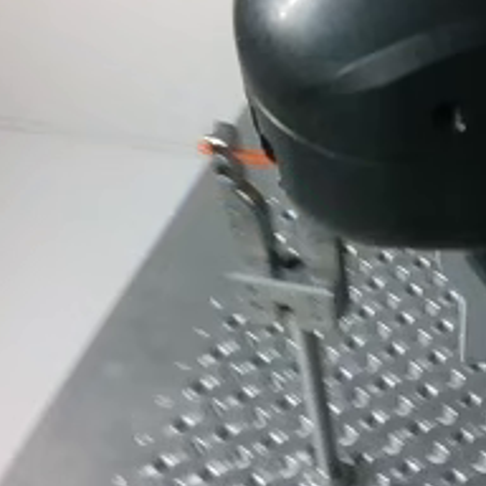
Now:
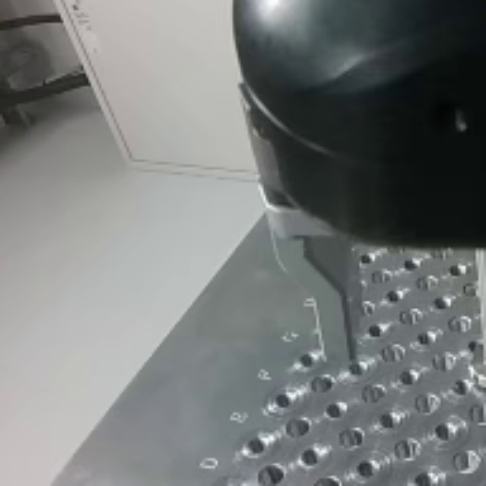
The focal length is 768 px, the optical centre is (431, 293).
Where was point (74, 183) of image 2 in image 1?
out of view
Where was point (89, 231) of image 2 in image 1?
out of view
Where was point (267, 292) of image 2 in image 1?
[122, 389]
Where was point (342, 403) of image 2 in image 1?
out of view
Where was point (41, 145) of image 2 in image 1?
out of view
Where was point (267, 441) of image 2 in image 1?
out of view
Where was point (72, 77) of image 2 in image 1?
out of view
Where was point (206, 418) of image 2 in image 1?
out of view
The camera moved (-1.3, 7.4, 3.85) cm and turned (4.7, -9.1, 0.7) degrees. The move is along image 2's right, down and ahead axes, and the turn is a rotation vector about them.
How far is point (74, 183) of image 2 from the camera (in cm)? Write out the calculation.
Same point in image 1: out of view, so can't triangulate
Depth by eye: about 173.7 cm
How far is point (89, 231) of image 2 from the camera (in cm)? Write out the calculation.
Same point in image 1: out of view, so can't triangulate
Depth by eye: about 159.1 cm
